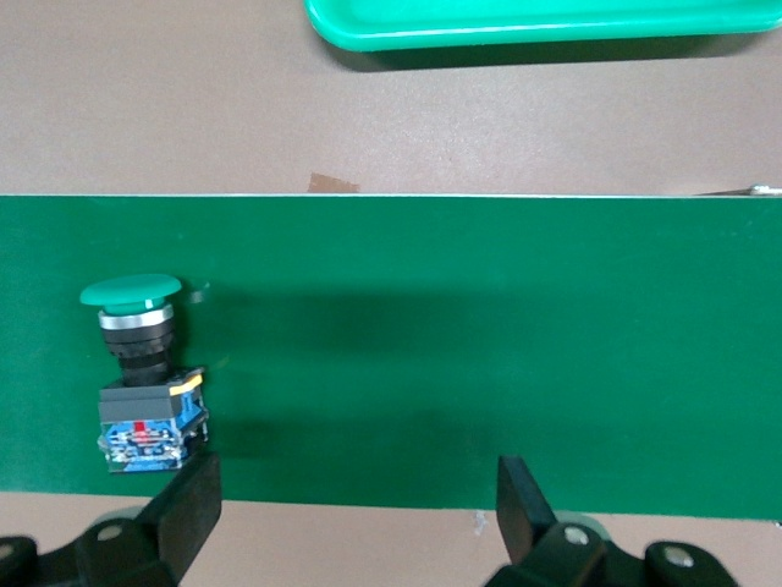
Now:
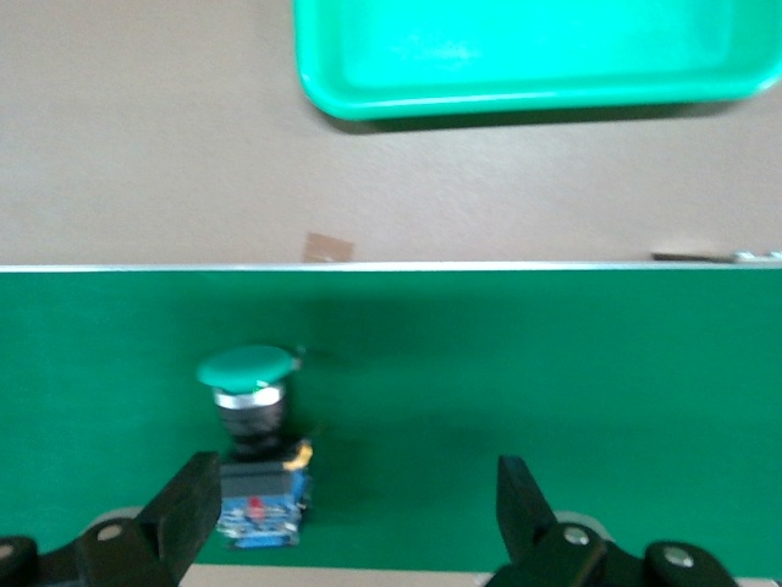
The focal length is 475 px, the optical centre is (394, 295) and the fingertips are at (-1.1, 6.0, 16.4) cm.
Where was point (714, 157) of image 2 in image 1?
[730, 98]
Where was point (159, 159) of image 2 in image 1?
[157, 94]
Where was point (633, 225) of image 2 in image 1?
[645, 169]
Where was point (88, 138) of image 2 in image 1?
[85, 73]
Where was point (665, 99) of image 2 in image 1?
[683, 31]
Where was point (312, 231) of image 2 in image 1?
[316, 172]
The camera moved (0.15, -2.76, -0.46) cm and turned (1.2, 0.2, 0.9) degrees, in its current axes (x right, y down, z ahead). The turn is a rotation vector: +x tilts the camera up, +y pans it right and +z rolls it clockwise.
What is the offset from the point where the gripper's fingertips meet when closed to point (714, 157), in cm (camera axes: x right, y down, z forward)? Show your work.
Match in image 1: (730, 98)
Lens distortion: small
Without the rotation = (730, 98) rotated by (-1.2, -0.2, -0.9) degrees = (722, 105)
Shift in y = 105 − 157 = -52 px
Pixels from centre = 105 − 295 = -190 px
Depth = (focal length × move down − pixels from centre × move ahead) ÷ shift = (475 × (-2.76) − (-190) × (-0.46)) ÷ (-52) = (-1311 − 87.4) ÷ (-52) = -1398.4 ÷ (-52) = 26.9 cm
Right of the camera ≈ 18.4 cm
Down from the camera ≈ -8.0 cm
Offset = (right, down, depth) − fingertips = (18.4, -8.0, 26.9) − (-1.1, 6.0, 16.4) = (19.5, -14.0, 10.5) cm
Between the fingers? no
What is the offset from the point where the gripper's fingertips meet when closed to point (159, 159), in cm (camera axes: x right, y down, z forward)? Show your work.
Match in image 1: (157, 94)
Lens distortion: small
Without the rotation = (157, 94) rotated by (-1.2, -0.2, -0.9) degrees = (154, 109)
Shift in y = 109 − 159 = -50 px
Pixels from centre = 109 − 295 = -186 px
Depth = (focal length × move down − pixels from centre × move ahead) ÷ shift = (475 × (-2.76) − (-186) × (-0.46)) ÷ (-50) = (-1311 − 85.56) ÷ (-50) = -1396.56 ÷ (-50) = 27.9 cm
Right of the camera ≈ -13.9 cm
Down from the camera ≈ -8.1 cm
Offset = (right, down, depth) − fingertips = (-13.9, -8.1, 27.9) − (-1.1, 6.0, 16.4) = (-12.8, -14.1, 11.5) cm
Between the fingers? no
